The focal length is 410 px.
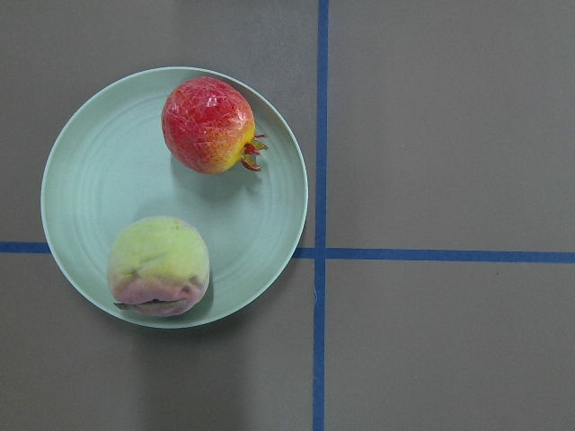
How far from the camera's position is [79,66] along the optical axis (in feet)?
1.32

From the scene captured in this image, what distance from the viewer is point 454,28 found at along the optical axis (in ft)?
1.39

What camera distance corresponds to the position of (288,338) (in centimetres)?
37.6

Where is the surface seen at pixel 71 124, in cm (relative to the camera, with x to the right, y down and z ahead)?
(-18.9, -7.8, 36.1)

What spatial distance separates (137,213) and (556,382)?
416 mm

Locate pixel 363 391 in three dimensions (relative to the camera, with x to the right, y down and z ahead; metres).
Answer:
(0.068, 0.159, 0.372)

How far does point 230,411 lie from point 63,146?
0.902ft

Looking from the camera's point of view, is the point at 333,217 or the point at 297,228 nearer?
the point at 297,228

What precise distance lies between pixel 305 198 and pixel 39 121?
0.870 ft

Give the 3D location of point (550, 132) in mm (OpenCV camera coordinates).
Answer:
(262, -81, 412)

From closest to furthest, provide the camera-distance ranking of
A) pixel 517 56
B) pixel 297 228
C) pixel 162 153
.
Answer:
1. pixel 297 228
2. pixel 162 153
3. pixel 517 56

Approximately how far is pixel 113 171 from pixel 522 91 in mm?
407

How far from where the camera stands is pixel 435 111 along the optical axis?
1.347ft

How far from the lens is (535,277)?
392 millimetres

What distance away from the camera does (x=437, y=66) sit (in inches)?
16.42

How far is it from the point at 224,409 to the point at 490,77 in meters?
0.41

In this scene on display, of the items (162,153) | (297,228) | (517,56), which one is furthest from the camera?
(517,56)

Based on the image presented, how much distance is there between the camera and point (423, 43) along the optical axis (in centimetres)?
42.0

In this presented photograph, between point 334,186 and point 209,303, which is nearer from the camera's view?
point 209,303

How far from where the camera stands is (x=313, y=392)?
0.37m

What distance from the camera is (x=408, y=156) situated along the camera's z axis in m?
0.40

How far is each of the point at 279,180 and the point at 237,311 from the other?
0.13 m

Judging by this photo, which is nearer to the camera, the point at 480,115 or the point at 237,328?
the point at 237,328
